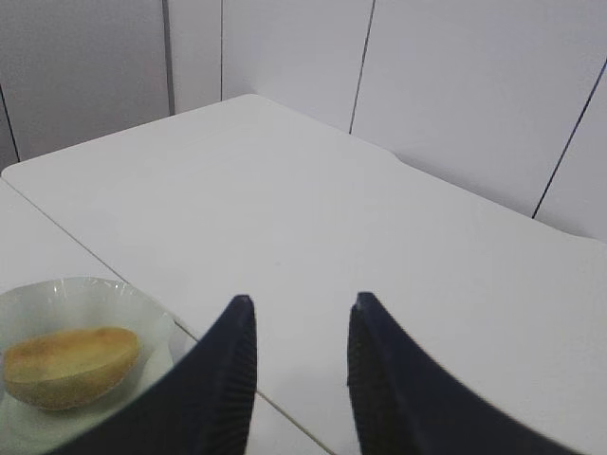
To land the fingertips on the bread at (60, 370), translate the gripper 8.2 inches left, 8.9 inches down and 8.7 inches forward.
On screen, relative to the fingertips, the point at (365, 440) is lower.
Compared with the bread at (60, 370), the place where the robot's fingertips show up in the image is higher.
